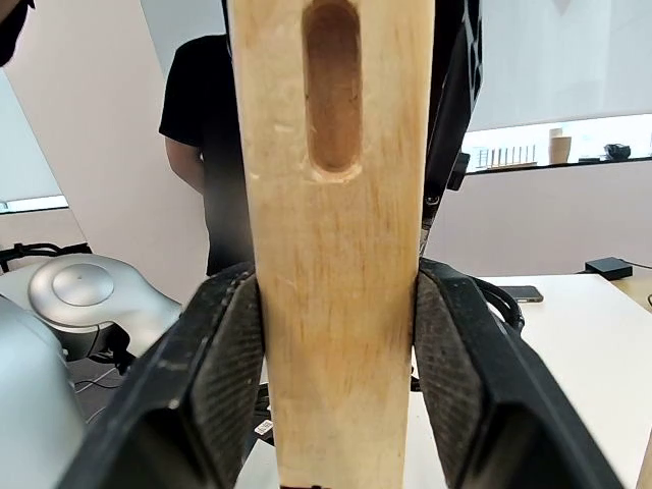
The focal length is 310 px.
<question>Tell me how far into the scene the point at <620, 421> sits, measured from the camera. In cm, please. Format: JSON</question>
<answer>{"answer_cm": 41.2}</answer>
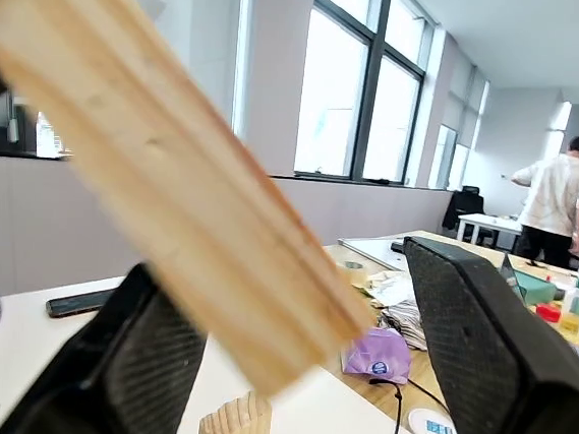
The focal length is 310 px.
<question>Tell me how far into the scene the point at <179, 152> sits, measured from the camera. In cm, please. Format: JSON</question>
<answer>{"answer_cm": 7.5}</answer>
